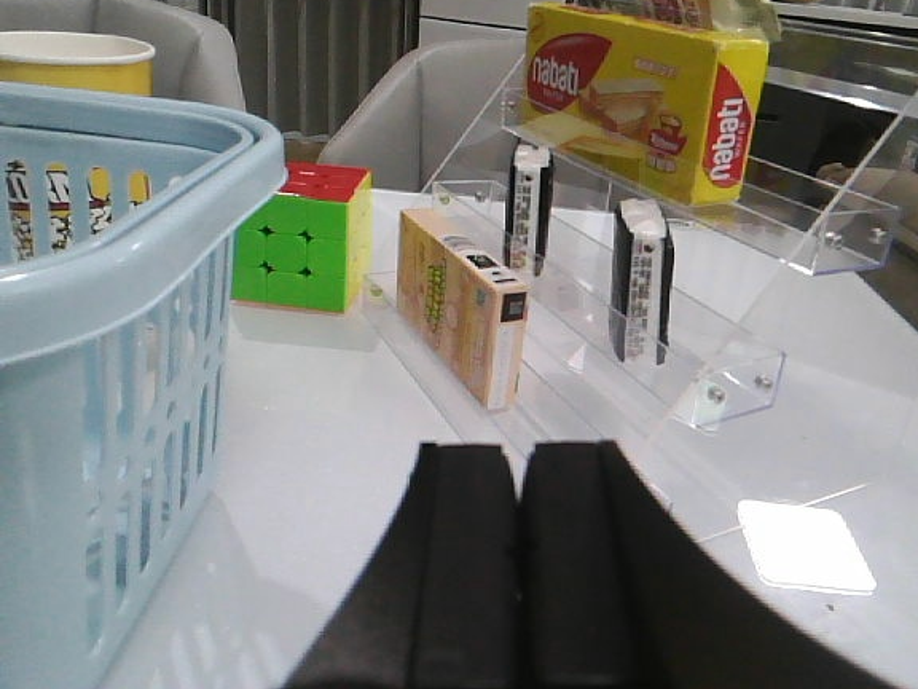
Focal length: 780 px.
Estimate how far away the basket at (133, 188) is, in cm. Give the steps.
True size ≈ 22.1 cm
Edges: (142, 98), (142, 608)
Size in pixels = 608 - 98 = 510 px
Depth = focal length × true size / size in pixels = 780 × 22.1 / 510 = 33.8 cm
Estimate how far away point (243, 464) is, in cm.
42.7
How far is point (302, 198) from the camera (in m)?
0.563
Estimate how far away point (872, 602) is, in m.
0.379
